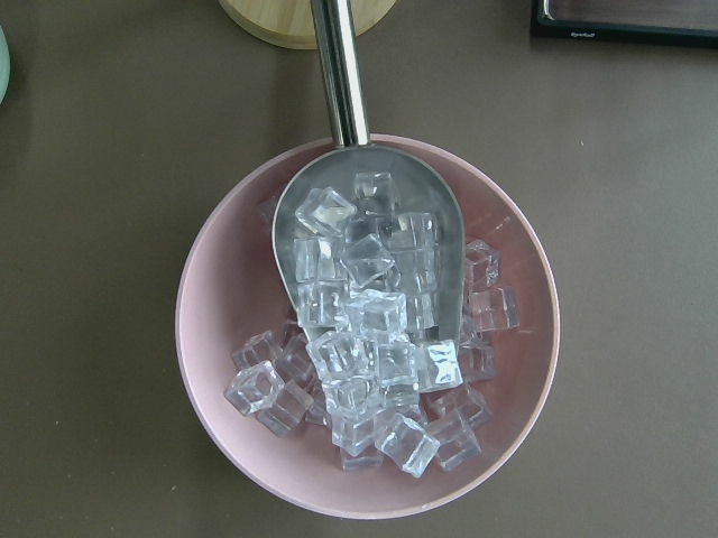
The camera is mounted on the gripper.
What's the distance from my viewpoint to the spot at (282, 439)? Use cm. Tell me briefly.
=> Somewhere near 30.9 centimetres.
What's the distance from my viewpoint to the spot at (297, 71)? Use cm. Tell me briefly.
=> Somewhere near 37.1 centimetres.
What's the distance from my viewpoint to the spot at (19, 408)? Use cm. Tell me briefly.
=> Somewhere near 37.5 centimetres.
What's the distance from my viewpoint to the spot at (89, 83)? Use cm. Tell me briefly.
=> Somewhere near 37.8 centimetres.
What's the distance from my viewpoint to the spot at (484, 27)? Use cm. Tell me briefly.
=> Somewhere near 36.5 centimetres.
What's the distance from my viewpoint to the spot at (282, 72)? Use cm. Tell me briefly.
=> Somewhere near 37.2 centimetres.
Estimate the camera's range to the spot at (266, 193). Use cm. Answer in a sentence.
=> I'd estimate 29.5 centimetres.
